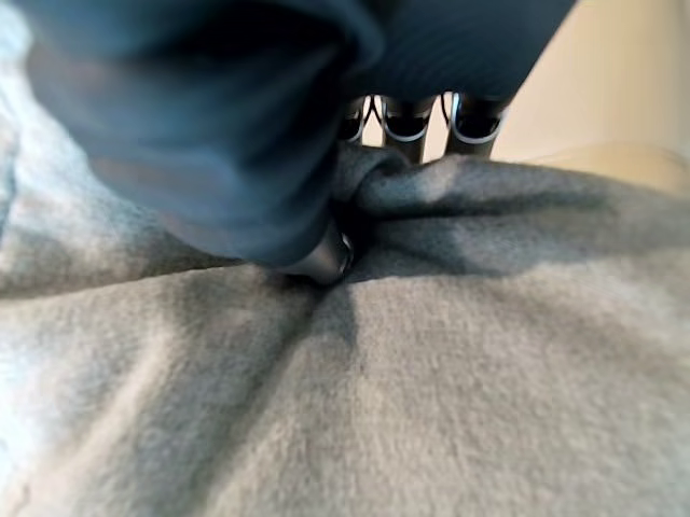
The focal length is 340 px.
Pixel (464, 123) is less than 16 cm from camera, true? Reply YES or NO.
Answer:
YES.
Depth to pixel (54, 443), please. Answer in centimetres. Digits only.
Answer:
6.4
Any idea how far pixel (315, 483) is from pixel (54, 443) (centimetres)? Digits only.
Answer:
5.0
